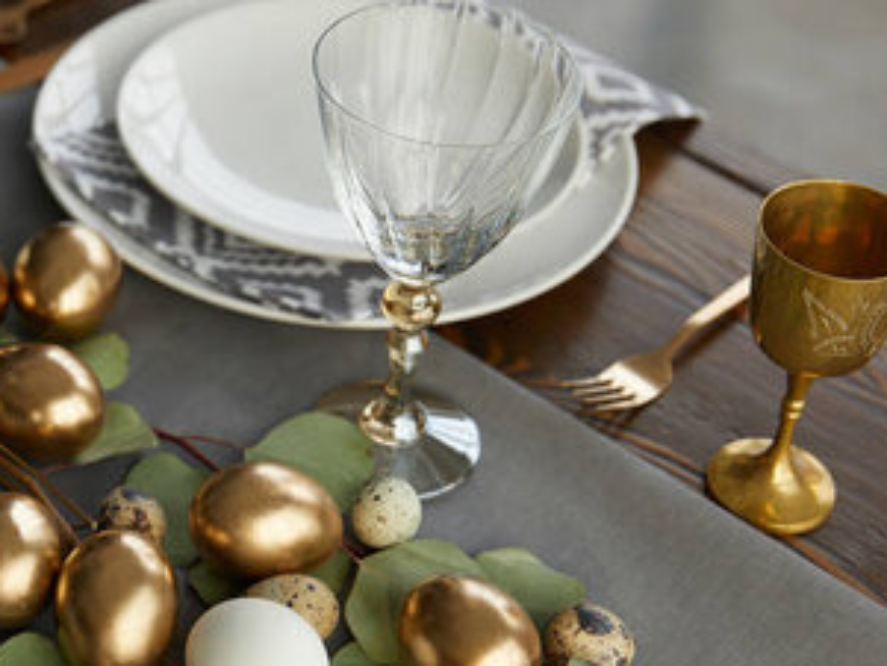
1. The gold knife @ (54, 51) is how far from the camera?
Approximately 1.161 m.
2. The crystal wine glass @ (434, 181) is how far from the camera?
Approximately 0.900 m.
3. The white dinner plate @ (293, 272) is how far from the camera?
Approximately 1.027 m.
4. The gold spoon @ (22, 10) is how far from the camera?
Approximately 1.189 m.
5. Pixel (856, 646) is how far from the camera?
Approximately 0.897 m.
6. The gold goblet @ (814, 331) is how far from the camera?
Approximately 0.898 m.
